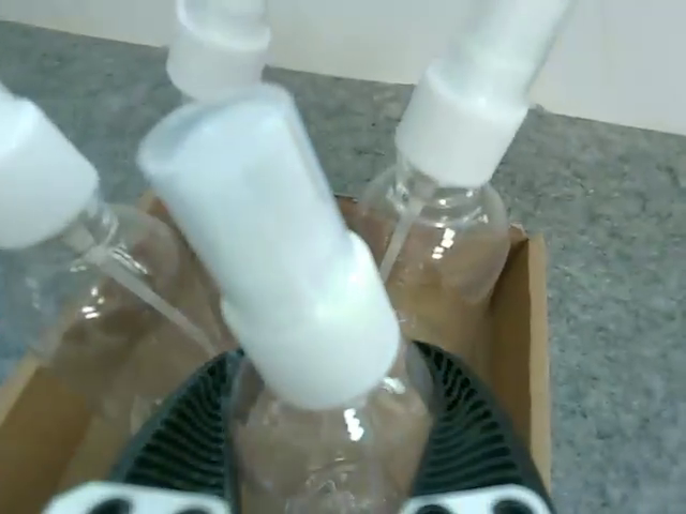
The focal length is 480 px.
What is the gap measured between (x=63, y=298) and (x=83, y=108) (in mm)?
234

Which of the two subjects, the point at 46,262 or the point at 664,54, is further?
the point at 664,54

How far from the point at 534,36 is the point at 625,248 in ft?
0.586

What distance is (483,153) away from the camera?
9.5 centimetres

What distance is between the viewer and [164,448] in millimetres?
83

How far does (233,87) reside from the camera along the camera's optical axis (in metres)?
0.118

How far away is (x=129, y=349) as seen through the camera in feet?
0.388

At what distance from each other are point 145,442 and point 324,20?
0.273 metres

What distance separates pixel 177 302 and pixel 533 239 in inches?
5.07

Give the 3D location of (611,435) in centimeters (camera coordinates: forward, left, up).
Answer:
(17.7, -9.4, -6.5)

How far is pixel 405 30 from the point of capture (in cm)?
28.4

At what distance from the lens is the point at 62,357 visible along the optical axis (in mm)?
113

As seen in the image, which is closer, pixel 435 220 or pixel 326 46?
pixel 435 220

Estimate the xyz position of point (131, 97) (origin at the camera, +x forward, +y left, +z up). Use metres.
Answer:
(0.297, 0.137, 0.098)

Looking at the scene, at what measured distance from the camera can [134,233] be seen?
0.109 meters

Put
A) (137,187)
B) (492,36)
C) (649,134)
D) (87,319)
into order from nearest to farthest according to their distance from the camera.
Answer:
(492,36) → (87,319) → (137,187) → (649,134)

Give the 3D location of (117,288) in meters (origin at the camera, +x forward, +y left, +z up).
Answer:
(0.108, 0.053, -0.007)

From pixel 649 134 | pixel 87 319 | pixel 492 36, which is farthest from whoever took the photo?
pixel 649 134

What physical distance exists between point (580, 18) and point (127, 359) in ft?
0.882

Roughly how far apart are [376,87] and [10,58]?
0.248 metres

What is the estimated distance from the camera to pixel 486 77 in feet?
0.290

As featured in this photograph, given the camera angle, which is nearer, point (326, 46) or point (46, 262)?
point (46, 262)

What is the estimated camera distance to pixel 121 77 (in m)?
0.310
